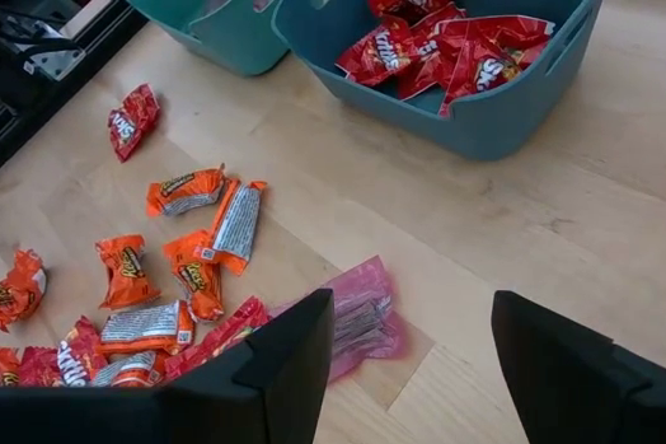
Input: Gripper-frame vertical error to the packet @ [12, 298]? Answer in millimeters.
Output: 123 down
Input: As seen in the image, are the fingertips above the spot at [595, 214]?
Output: no
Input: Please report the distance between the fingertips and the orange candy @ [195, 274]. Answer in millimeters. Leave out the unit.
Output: 238
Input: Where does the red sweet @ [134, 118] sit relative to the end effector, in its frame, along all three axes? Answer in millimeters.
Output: 262 left, 16 up and 338 forward
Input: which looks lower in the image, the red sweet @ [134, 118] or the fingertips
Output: the fingertips
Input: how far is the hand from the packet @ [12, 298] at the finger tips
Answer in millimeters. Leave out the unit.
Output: 411
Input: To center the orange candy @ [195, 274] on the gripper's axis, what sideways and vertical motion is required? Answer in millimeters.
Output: 143 left and 78 down
